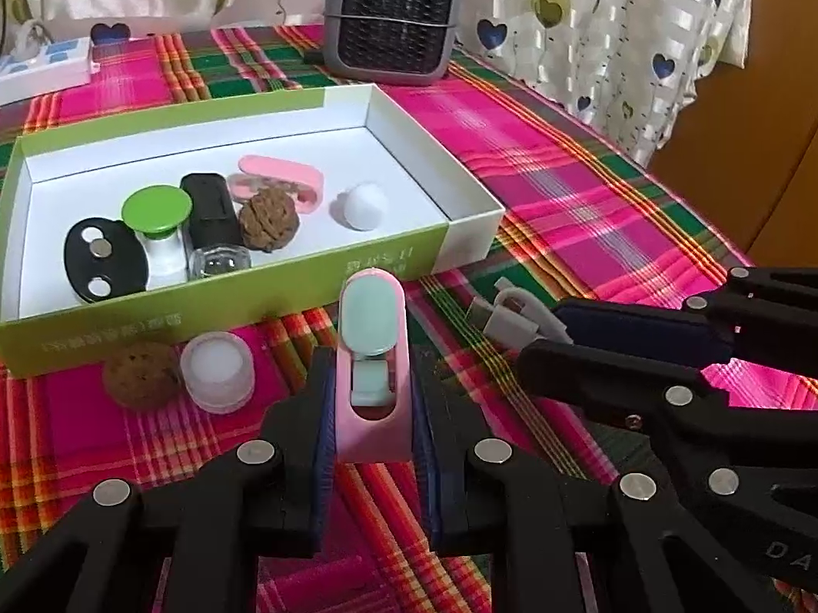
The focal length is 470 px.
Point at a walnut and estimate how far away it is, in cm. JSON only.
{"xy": [270, 214], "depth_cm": 21.7}
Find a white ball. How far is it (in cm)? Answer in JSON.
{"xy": [364, 200], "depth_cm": 24.2}
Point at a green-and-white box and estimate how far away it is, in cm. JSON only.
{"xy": [73, 173], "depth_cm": 25.0}
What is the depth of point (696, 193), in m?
0.867
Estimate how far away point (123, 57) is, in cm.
41.1
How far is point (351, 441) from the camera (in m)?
0.104
